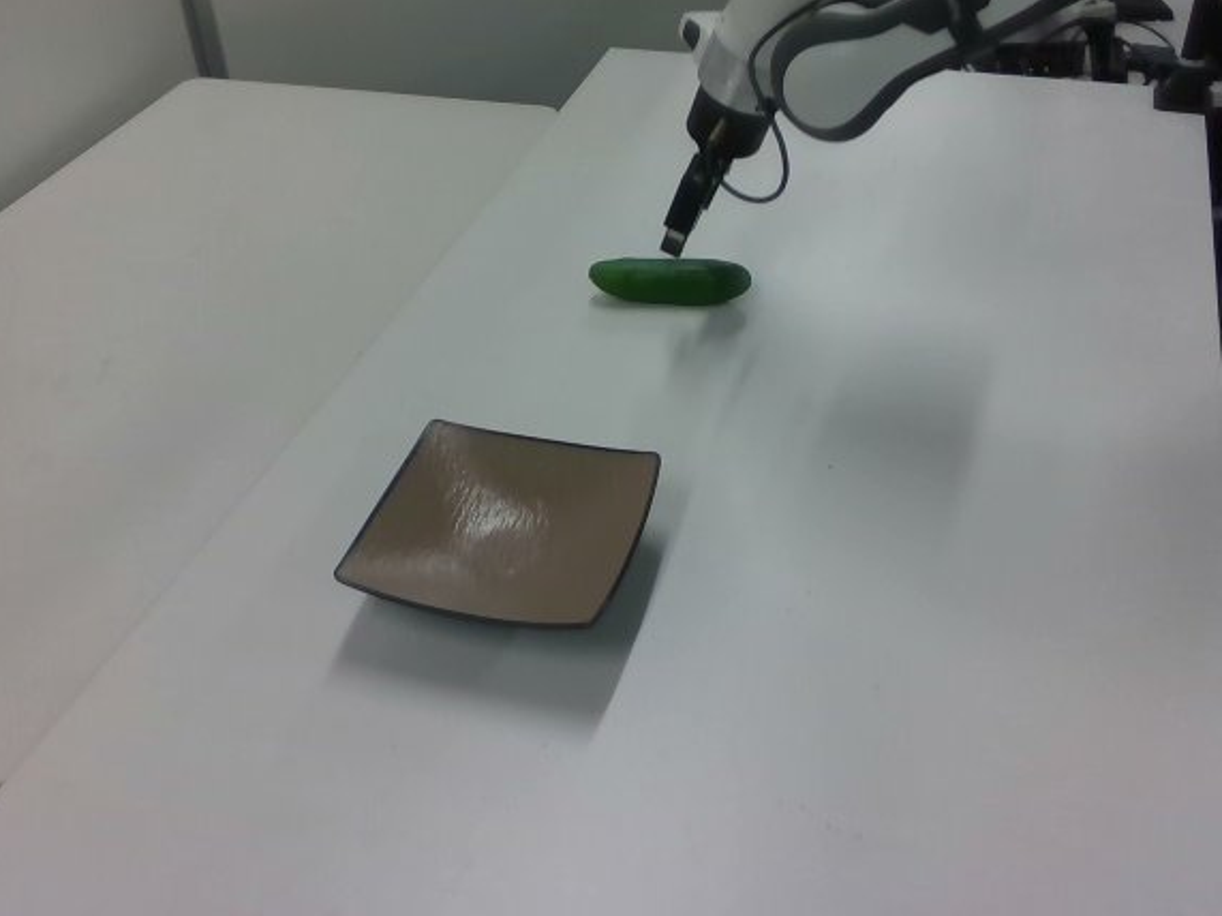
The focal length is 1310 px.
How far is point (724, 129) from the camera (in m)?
1.192
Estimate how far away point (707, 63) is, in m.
1.169
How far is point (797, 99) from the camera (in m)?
1.033
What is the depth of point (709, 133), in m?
1.202
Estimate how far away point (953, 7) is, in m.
0.955
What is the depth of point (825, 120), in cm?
103.3
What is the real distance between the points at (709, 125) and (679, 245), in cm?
12.8
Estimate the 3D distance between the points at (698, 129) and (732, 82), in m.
0.068
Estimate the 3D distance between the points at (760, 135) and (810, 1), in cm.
15.0
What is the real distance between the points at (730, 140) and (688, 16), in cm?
12.4
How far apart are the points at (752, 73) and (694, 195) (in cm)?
12.6
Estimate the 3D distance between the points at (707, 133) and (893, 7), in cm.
25.2
